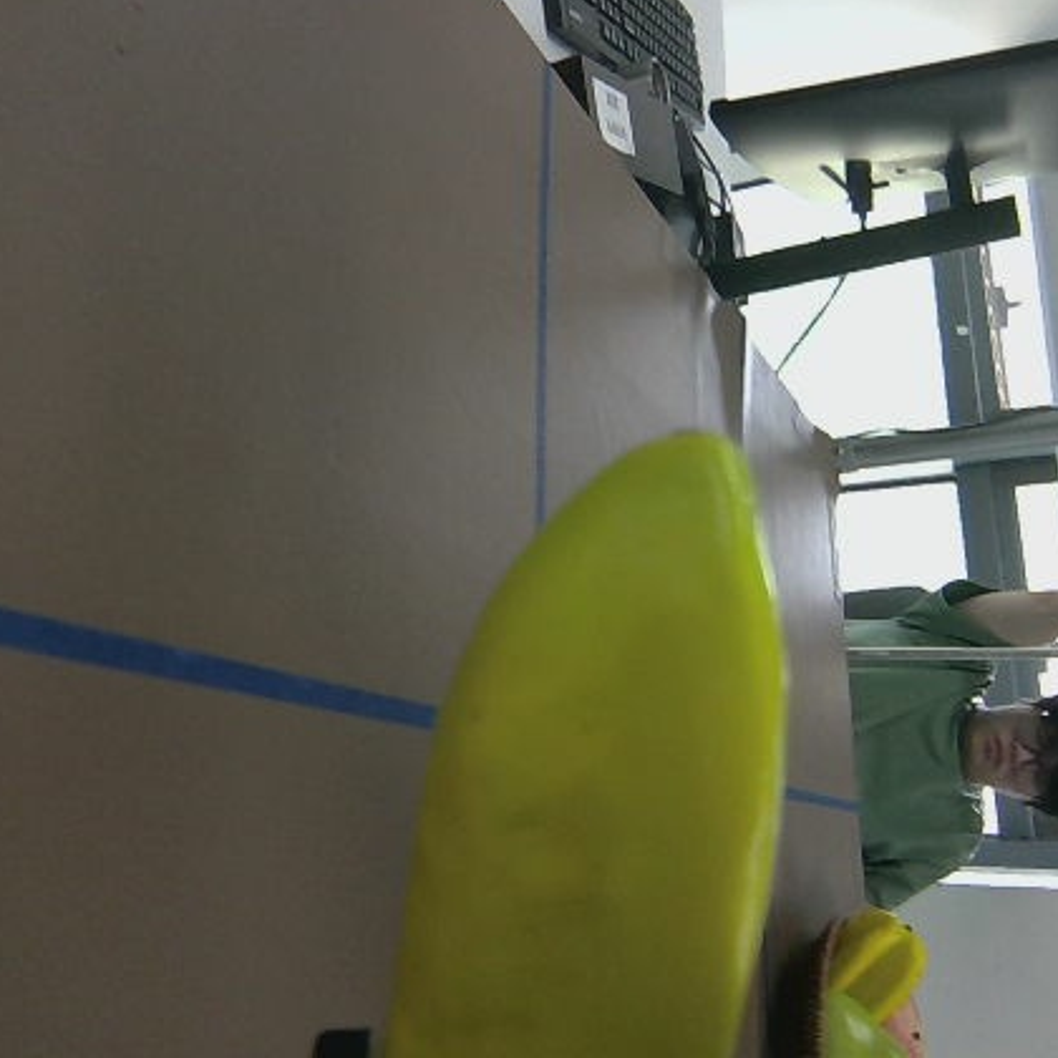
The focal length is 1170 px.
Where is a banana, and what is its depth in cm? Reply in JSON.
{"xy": [590, 880], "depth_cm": 15.9}
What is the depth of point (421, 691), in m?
0.49
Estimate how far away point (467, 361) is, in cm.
56.8
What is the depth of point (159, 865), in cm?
35.1
